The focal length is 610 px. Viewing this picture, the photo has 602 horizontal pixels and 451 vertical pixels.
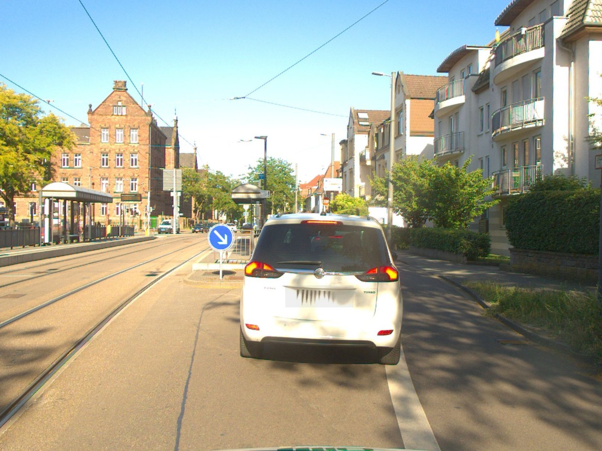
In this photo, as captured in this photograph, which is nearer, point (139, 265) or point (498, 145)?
point (139, 265)

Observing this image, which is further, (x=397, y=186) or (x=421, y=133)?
(x=421, y=133)

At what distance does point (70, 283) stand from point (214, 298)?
16.0 ft

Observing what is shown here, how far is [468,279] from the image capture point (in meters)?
16.6

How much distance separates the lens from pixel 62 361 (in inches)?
268

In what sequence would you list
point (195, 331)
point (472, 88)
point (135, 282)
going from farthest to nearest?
1. point (472, 88)
2. point (135, 282)
3. point (195, 331)

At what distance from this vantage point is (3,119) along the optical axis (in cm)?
5712

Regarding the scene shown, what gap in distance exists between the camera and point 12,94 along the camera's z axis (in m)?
55.5

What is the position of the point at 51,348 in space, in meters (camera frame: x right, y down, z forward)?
(-3.07, 1.44, 7.44)

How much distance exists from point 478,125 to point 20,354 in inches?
1239

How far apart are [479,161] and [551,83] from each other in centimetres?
960

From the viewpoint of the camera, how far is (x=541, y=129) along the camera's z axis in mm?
26194

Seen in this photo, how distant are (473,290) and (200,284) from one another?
646 centimetres

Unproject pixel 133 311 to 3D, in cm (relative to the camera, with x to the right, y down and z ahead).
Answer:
(-290, 141, 1051)

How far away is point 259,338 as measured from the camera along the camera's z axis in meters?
6.29

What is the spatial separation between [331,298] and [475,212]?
23741 millimetres

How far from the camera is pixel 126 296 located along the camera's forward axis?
1252 centimetres

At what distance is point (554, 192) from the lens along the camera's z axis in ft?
55.5

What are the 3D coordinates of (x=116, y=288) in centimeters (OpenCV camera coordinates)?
(-428, 140, 1402)

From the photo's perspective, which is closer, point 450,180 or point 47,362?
point 47,362

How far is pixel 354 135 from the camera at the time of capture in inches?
2662

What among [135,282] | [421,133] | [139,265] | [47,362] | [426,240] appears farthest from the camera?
[421,133]

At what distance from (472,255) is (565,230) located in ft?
24.7
